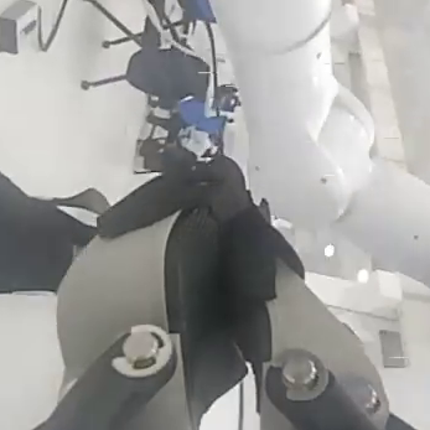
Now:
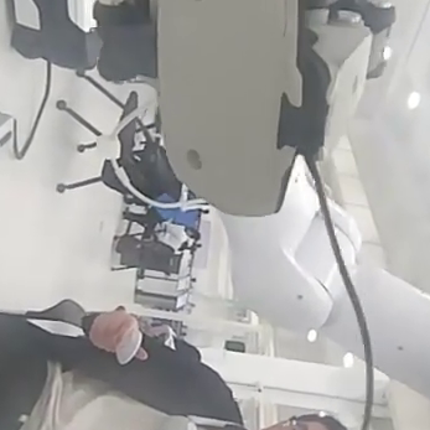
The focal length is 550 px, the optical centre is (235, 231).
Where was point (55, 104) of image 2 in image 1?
out of view
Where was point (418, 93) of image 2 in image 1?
out of view
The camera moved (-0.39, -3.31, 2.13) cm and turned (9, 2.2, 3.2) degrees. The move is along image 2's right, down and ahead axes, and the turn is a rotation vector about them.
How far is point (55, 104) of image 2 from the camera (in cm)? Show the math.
Match in image 1: out of view, so can't triangulate
Estimated depth ~ 281.5 cm
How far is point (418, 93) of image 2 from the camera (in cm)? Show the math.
Match in image 1: out of view, so can't triangulate
Estimated depth ~ 642.1 cm
